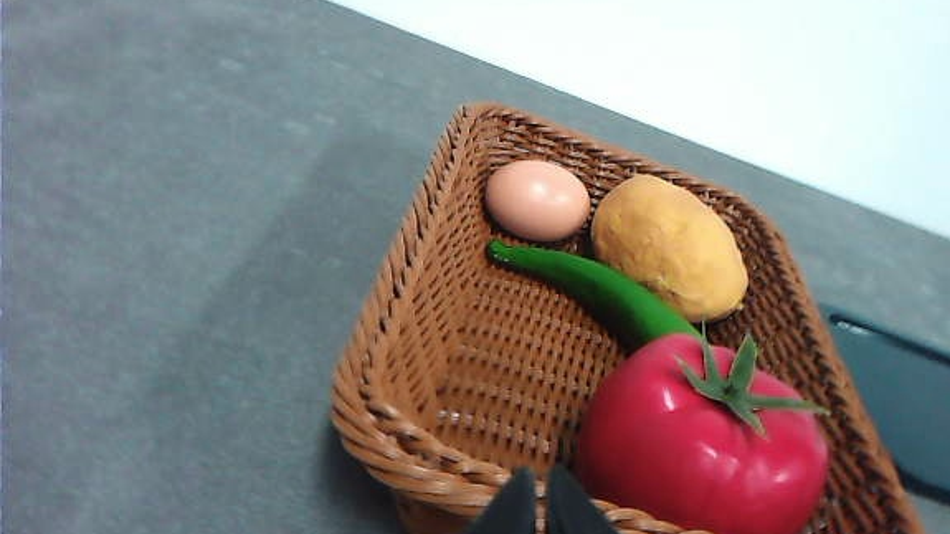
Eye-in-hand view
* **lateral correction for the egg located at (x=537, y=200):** 0.3 cm to the left
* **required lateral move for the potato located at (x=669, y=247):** right
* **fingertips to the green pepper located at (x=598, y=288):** 24.6 cm
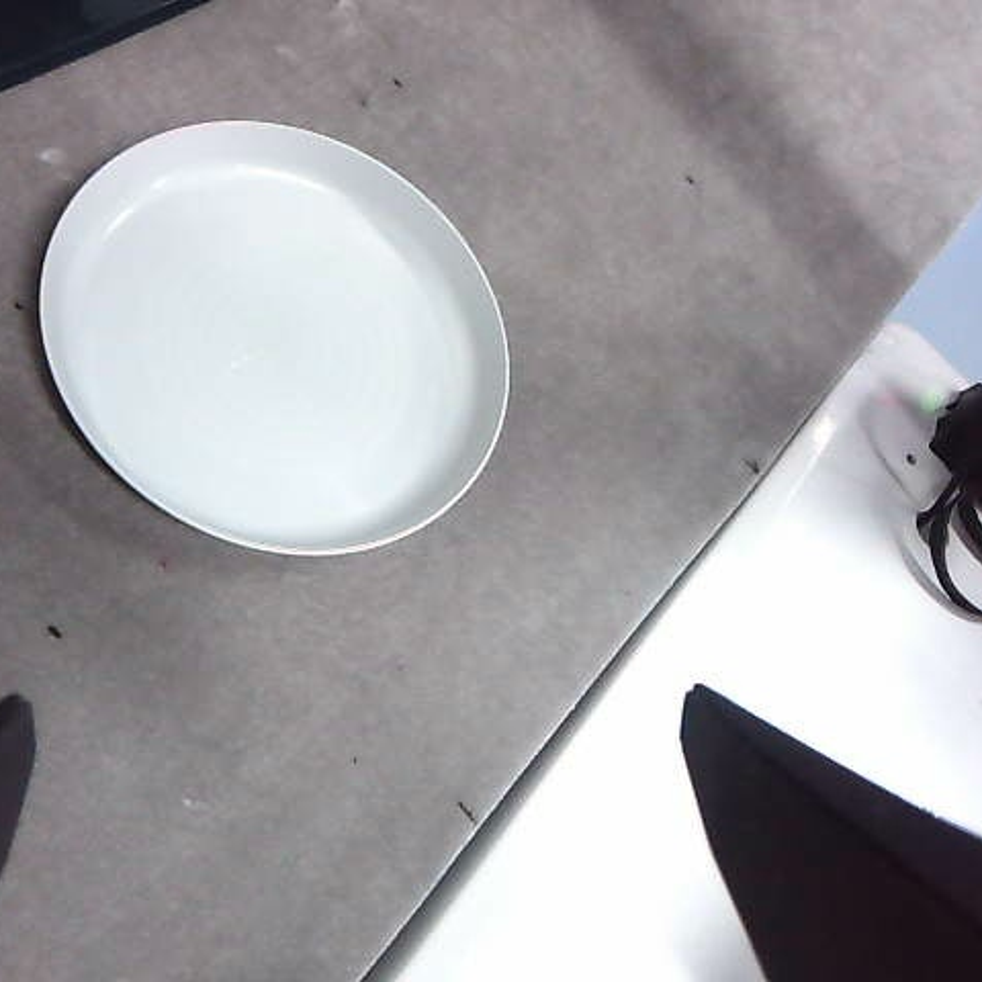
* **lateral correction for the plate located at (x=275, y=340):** 3.5 cm to the left
